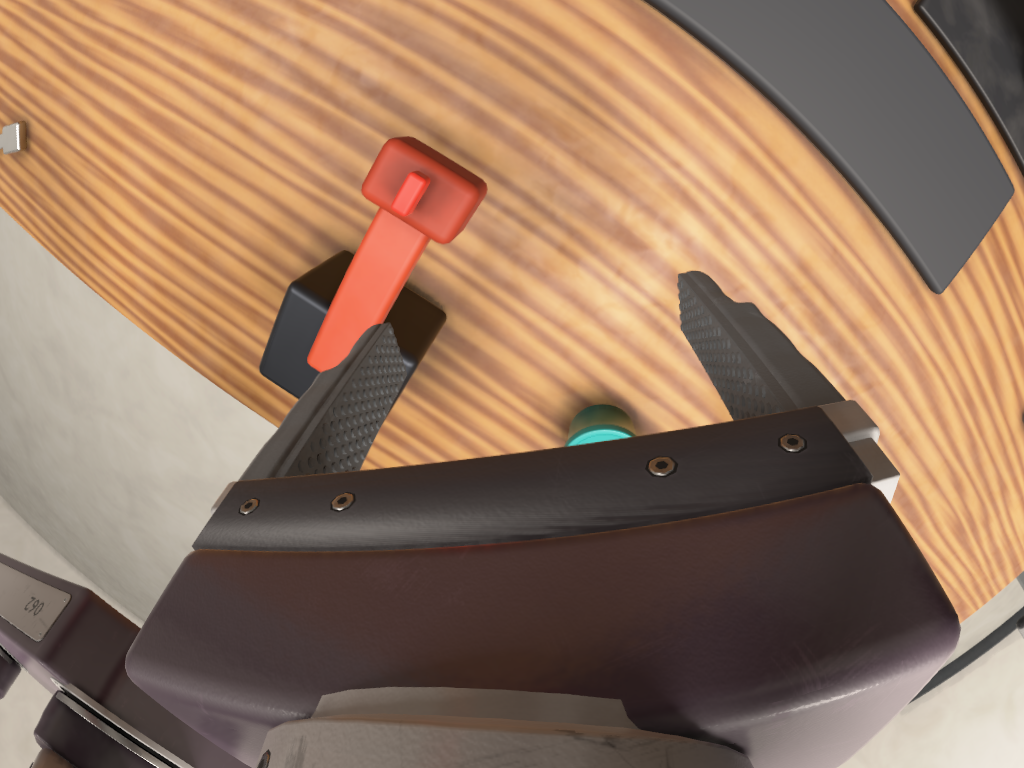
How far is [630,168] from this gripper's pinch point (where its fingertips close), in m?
0.251

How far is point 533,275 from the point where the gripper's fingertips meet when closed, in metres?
0.246

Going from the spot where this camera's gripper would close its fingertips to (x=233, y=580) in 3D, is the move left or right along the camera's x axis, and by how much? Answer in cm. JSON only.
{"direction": "left", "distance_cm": 5.1}

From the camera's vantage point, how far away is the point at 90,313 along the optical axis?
4.753ft

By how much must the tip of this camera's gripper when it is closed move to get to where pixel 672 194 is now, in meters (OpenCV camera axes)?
(0.124, -0.134, 0.184)

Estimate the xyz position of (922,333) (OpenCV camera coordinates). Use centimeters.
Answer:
(43.4, -5.3, 38.6)

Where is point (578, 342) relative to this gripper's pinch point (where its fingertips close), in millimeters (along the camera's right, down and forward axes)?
(52, -16, 261)

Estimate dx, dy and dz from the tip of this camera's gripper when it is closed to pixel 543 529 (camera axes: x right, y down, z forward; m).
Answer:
(-0.005, 0.042, -0.122)

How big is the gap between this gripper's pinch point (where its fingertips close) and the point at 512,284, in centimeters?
25.0

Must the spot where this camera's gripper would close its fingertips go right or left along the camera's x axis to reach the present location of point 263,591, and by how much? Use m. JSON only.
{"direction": "left", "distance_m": 0.044}

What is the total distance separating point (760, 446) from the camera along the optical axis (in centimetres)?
6.6

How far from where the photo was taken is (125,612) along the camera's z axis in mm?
2867

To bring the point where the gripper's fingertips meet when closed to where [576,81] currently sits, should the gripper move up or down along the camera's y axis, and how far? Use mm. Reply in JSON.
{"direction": "up", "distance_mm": 216}

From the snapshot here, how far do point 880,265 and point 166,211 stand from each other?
2.417ft

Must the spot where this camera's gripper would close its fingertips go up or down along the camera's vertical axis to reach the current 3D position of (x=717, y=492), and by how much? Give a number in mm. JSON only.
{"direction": "down", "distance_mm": 37}

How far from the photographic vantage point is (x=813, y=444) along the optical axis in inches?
2.47

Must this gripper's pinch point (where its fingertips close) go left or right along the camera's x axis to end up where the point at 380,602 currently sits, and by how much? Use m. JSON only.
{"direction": "left", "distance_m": 0.025}

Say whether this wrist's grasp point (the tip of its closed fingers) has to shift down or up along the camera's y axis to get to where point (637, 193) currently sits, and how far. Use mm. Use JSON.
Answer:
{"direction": "up", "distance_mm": 134}

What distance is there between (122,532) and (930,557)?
353.2 centimetres

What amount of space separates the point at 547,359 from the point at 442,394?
11.4 centimetres
